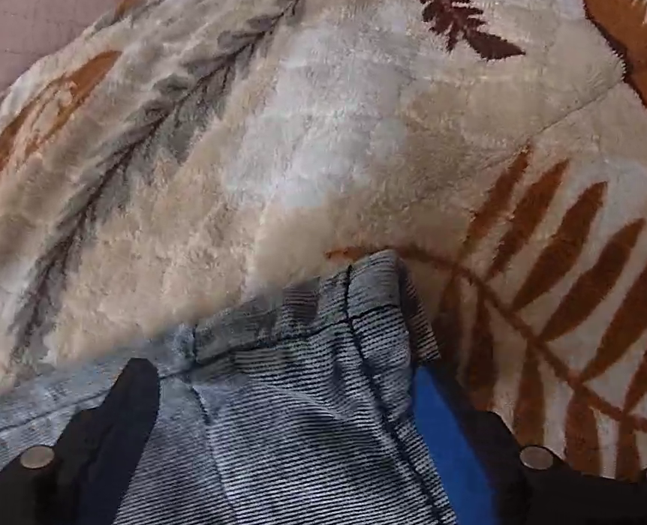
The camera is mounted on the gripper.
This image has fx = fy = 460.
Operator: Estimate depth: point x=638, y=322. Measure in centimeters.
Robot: Its depth is about 11.9 centimeters.
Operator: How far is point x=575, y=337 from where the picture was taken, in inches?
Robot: It's roughly 4.8 inches from the lens.
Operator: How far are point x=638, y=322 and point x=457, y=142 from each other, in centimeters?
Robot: Approximately 8.9 centimeters.
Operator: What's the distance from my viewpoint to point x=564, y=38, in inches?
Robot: Somewhere near 6.9 inches.
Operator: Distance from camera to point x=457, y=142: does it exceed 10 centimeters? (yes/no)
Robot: Yes.
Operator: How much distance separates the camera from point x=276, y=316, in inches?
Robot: I'd estimate 4.9 inches.
